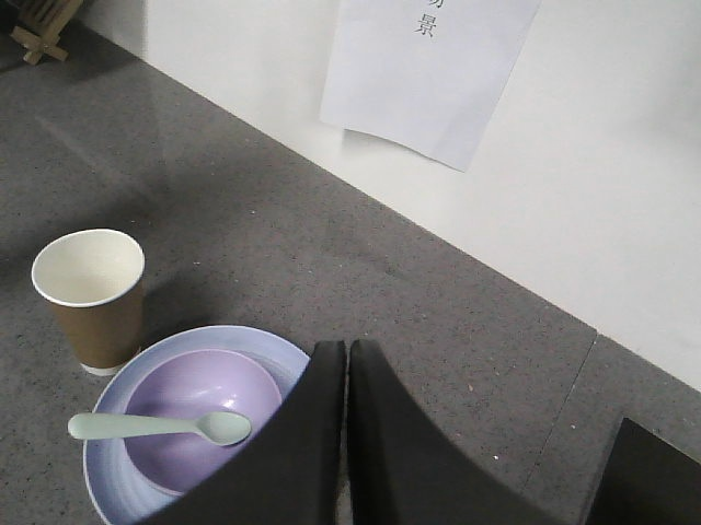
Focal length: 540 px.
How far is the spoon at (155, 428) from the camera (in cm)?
46.9
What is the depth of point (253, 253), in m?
0.67
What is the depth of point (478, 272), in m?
0.71
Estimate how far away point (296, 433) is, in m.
0.08
